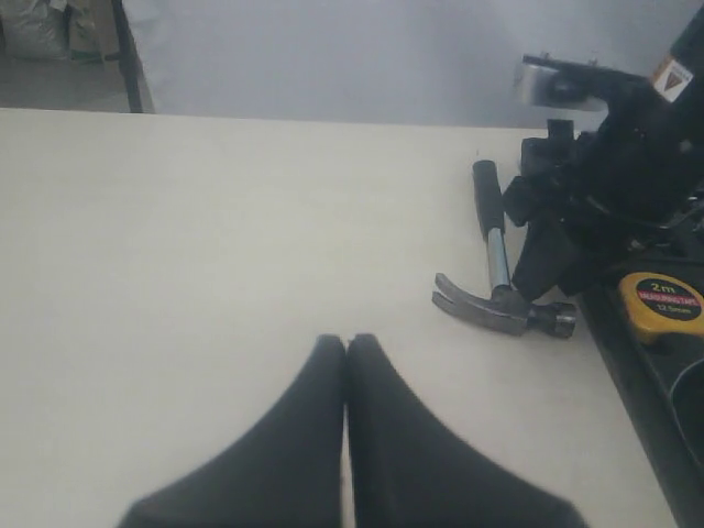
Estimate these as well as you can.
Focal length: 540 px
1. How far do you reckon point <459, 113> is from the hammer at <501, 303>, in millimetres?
542 mm.
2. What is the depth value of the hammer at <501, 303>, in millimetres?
355 mm.
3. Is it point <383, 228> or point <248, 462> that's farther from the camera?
Point <383, 228>.
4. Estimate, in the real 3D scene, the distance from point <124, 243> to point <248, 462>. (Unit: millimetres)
395 mm.
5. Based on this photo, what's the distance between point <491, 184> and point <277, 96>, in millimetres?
534 mm.
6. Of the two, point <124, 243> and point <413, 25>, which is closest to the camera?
Point <124, 243>.
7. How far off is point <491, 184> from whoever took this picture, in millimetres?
453 mm.
